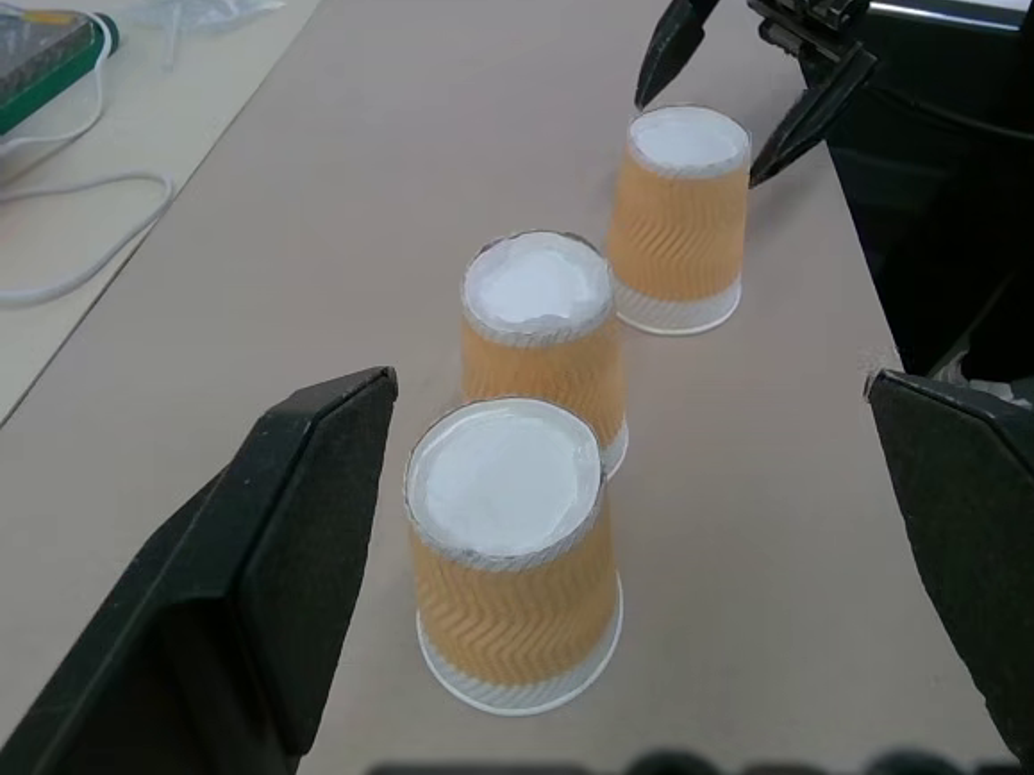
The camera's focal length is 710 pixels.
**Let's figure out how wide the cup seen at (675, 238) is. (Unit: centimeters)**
Side to side, the width of the cup seen at (675, 238) is about 5.7 centimeters.

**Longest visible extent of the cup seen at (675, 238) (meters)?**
Based on the photo, the length of the cup seen at (675, 238) is estimated at 0.101 meters.

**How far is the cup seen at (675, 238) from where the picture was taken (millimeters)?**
The camera sees the cup seen at (675, 238) at a depth of 296 millimeters.

